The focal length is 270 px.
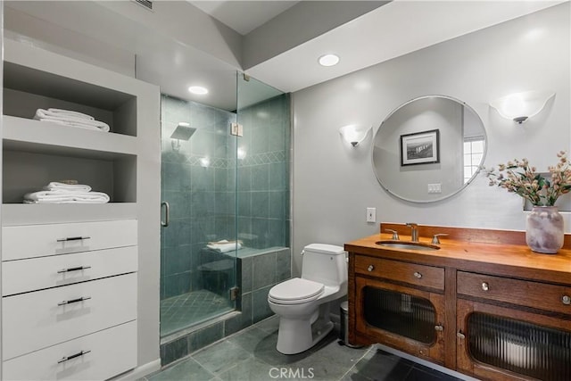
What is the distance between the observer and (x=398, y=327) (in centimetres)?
162

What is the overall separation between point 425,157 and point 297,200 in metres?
1.26

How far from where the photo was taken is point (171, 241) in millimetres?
2898

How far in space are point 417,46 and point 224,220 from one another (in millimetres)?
2398

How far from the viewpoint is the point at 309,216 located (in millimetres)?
2717

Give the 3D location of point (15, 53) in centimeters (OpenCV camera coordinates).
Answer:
(-137, -70, 139)

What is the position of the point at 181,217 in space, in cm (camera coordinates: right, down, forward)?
(-112, 29, 296)

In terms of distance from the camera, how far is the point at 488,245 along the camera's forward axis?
1.67 metres

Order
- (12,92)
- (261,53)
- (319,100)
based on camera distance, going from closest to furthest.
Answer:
(12,92) → (261,53) → (319,100)

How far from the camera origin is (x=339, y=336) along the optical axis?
2.26 meters

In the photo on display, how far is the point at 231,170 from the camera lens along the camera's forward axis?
10.3 ft

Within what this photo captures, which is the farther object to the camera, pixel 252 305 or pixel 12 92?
pixel 252 305

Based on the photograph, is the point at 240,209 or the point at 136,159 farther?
the point at 240,209

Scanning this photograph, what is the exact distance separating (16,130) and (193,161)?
1.66 metres

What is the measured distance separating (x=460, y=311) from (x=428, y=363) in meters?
0.83

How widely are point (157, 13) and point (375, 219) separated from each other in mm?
2155

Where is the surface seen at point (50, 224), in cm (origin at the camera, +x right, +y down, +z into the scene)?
(-127, 18, 148)

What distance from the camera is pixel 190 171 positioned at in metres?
3.01

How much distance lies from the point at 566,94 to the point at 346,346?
216 cm

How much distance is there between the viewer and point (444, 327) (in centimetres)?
141

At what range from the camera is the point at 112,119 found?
2.06 metres

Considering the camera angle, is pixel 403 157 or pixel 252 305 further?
pixel 252 305

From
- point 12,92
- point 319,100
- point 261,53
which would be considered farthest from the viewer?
point 319,100
